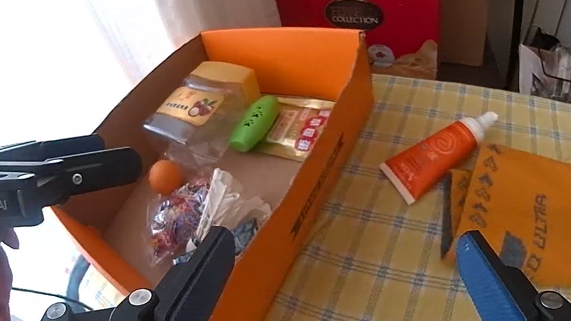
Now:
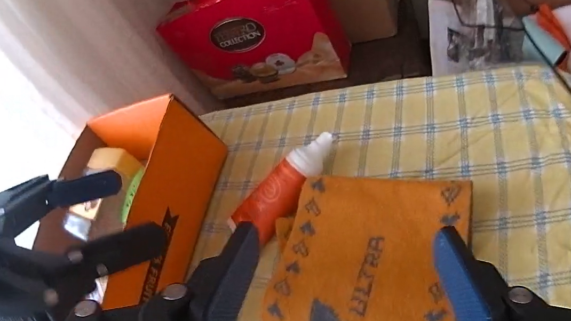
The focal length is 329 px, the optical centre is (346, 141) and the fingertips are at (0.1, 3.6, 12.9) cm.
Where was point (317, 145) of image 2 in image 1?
[485, 119]
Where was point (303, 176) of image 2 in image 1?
[475, 139]
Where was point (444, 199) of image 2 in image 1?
out of view
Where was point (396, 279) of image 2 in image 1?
[561, 226]
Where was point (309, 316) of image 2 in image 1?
[502, 245]
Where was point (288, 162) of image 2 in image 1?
[464, 125]
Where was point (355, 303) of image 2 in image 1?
[537, 238]
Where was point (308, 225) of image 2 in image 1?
[486, 177]
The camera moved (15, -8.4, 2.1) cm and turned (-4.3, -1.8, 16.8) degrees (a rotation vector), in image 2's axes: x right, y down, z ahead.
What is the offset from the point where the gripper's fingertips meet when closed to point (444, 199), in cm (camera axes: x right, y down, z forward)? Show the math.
Match in image 1: out of view, so can't triangulate
Depth ≈ 19.9 cm
Right of the camera ≈ 6.2 cm
Down from the camera ≈ 3.6 cm
Offset = (right, down, depth) - fingertips = (6.2, 3.6, 19.9) - (0.1, 3.6, 12.9) = (6.1, 0.0, 7.0) cm
Between the fingers? no
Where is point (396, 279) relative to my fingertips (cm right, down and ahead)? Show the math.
Match in image 1: (561, 226)
Lens distortion: too large to triangulate
Depth ≈ 18.3 cm
Right of the camera ≈ 3.0 cm
Down from the camera ≈ 8.3 cm
Offset = (right, down, depth) - fingertips = (3.0, 8.3, 18.3) - (0.1, 3.6, 12.9) = (2.9, 4.7, 5.4) cm
Between the fingers? no
